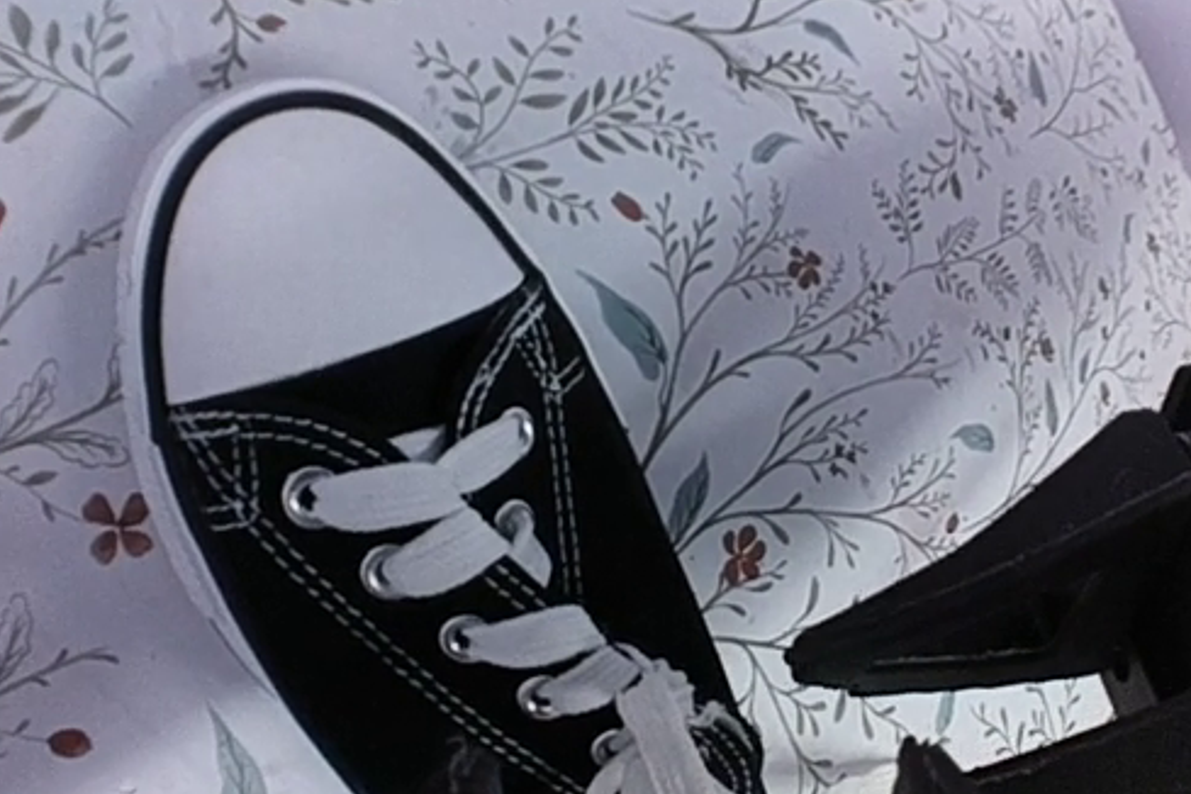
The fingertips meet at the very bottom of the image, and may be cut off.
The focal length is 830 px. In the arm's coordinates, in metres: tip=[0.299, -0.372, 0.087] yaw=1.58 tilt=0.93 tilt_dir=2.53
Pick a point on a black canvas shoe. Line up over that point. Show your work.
Black canvas shoe: at (393, 481)
Spot straight below the gripper: (531, 730)
Offset right in the picture ≈ -0.028 m
Offset up in the picture ≈ 0.040 m
Picture right, in the arm's axes = (cos(yaw), sin(yaw)) = (cos(1.58), sin(1.58)) = (-0.009, 1.000)
Picture up, in the arm's axes = (-sin(yaw), cos(yaw)) = (-1.000, -0.009)
Move = offset right × picture right + offset up × picture up = -0.028 × (-0.009, 1.000) + 0.040 × (-1.000, -0.009) = (-0.040, -0.028) m
Goal = tip + move = (0.299, -0.372) + (-0.040, -0.028) = (0.259, -0.400) m
Length of the move = √((-0.040)² + (-0.028)²) = 0.049 m
Lined up before moving (within 0.02 m)? 0.049 ≥ 0.02, so no
